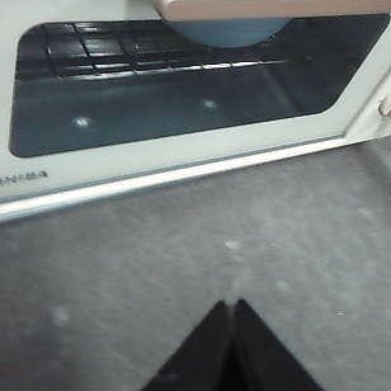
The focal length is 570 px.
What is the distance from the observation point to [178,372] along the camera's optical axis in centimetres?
9.1

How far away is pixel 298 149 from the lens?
43.4 centimetres

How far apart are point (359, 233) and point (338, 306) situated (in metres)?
0.07

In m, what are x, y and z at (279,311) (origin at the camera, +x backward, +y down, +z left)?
(-0.380, 0.077, -0.056)

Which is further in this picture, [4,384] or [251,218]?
[251,218]

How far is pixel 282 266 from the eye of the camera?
404mm

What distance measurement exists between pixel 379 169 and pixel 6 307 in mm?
329

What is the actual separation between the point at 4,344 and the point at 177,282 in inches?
4.21

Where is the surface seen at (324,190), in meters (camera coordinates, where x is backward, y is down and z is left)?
(-0.464, -0.005, -0.105)

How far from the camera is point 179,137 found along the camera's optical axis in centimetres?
35.3

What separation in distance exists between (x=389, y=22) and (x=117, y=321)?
0.799 feet

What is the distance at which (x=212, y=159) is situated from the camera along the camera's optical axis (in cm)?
39.2

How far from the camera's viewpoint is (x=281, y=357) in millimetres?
93

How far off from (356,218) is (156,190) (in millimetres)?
163

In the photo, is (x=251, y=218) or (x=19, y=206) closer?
(x=19, y=206)

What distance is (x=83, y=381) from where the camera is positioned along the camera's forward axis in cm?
31.8

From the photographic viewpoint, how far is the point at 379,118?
1.471 feet

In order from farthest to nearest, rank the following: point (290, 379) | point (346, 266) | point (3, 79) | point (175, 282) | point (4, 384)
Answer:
point (346, 266) → point (175, 282) → point (4, 384) → point (3, 79) → point (290, 379)

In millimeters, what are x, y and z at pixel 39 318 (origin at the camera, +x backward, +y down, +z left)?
(-332, 68, 86)

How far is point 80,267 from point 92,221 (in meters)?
0.04

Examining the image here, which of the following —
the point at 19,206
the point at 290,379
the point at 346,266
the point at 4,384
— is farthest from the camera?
the point at 346,266

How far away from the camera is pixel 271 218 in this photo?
0.43 m

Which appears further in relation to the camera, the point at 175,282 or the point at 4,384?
the point at 175,282
